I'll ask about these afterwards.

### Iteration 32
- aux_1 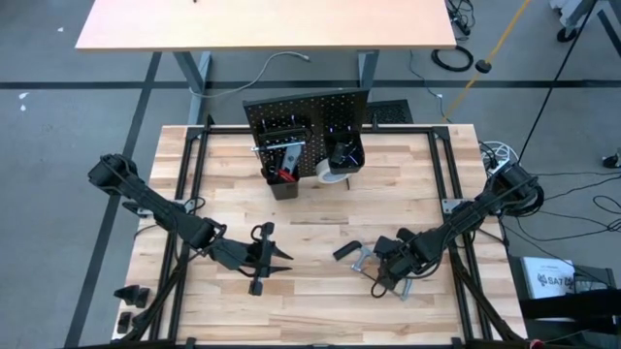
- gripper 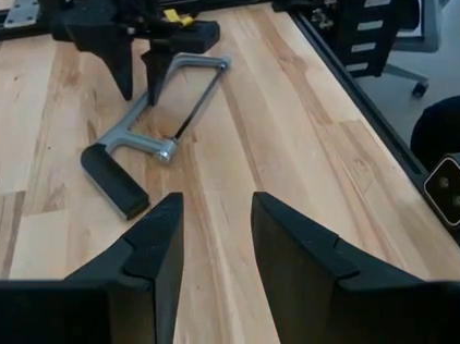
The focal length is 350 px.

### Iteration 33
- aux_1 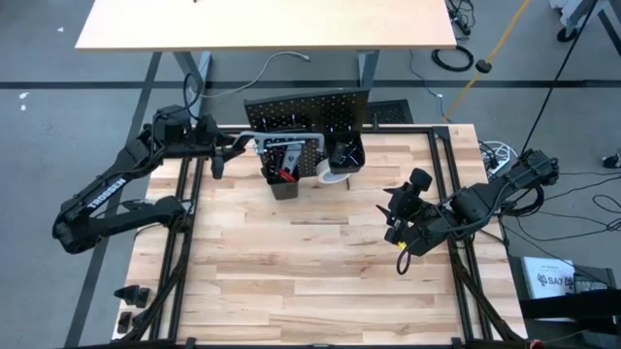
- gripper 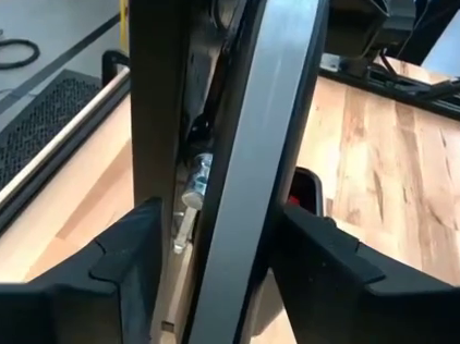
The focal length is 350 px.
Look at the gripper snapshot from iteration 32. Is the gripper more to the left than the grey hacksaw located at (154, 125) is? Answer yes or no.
no

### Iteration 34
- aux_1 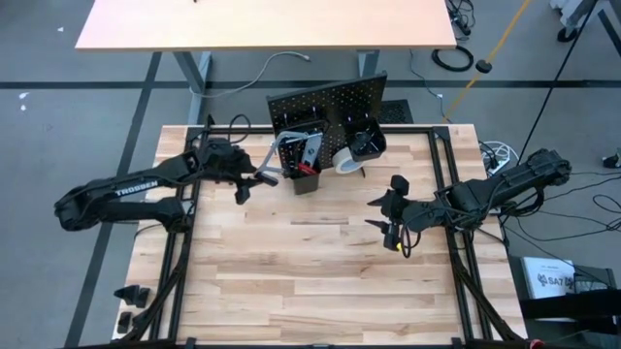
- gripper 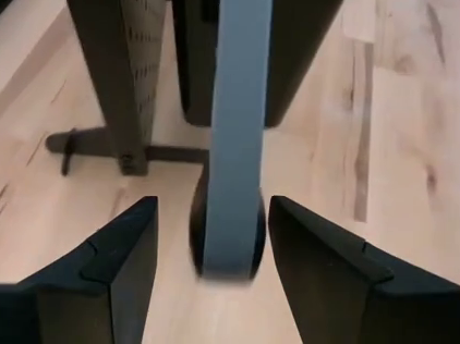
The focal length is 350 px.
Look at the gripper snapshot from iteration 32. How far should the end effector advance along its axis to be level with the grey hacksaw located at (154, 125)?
0.293 metres
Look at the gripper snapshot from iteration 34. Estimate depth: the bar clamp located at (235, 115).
0.075 metres
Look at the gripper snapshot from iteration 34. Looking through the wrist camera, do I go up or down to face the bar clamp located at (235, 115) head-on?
up
